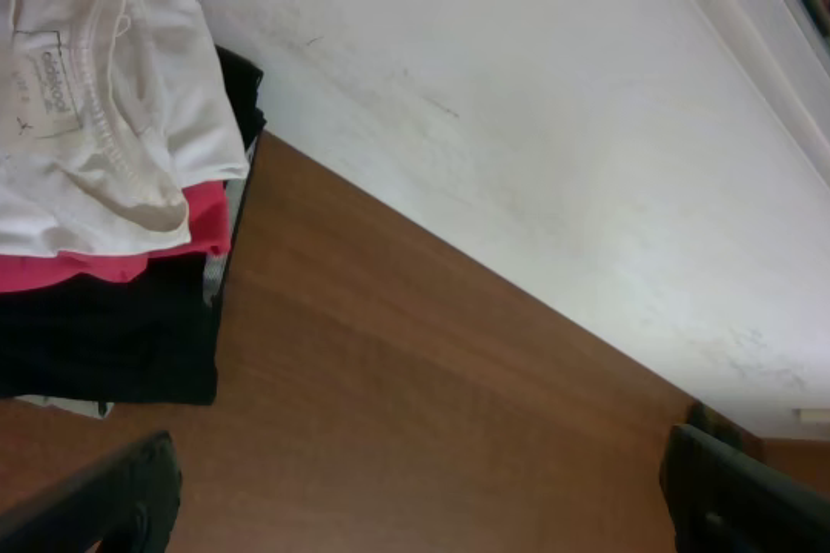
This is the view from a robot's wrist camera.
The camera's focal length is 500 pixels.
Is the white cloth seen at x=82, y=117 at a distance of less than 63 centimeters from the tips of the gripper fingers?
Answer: yep
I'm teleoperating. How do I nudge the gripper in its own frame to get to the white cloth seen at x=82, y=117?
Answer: left by 19.8 centimeters, up by 3.0 centimeters, forward by 22.5 centimeters
